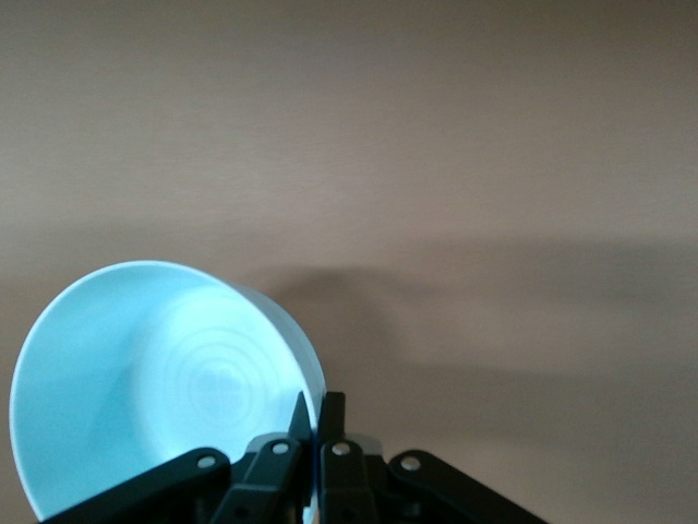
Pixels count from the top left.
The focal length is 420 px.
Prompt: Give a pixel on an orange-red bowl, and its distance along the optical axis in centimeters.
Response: Orange-red bowl not found

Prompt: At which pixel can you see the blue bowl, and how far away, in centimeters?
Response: (164,371), 19.1 cm

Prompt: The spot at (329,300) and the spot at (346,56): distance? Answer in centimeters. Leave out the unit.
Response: 12.7

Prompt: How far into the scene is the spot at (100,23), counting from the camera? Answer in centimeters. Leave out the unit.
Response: 23.5

